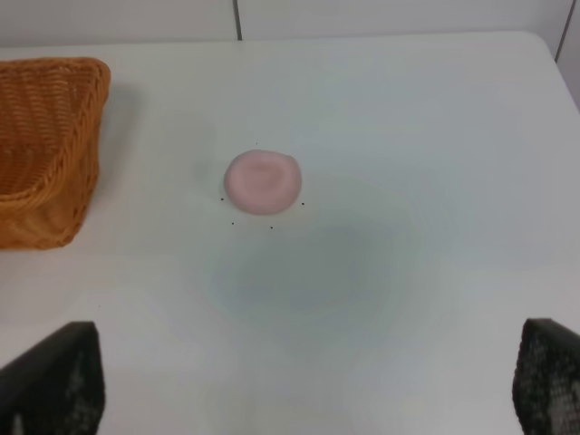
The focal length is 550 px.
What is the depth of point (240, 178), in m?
0.49
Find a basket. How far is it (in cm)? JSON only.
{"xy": [46, 150], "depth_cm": 55.6}
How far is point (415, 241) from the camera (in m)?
0.47
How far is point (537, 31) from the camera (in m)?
0.69
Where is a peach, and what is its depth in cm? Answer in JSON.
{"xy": [262, 179], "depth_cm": 49.3}
